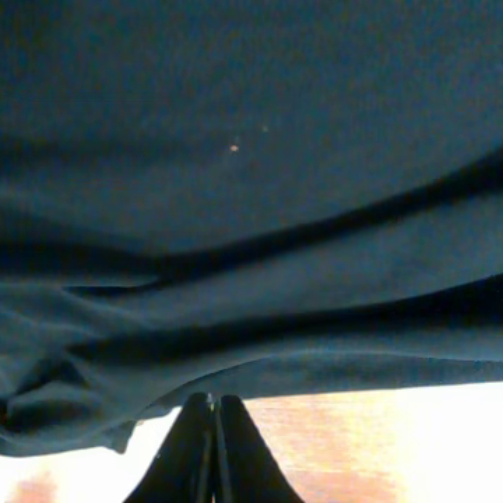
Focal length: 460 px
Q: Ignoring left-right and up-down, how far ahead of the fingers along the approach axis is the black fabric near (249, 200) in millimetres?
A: 159 mm.
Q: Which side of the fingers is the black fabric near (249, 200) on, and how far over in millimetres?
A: Right: 19 mm.
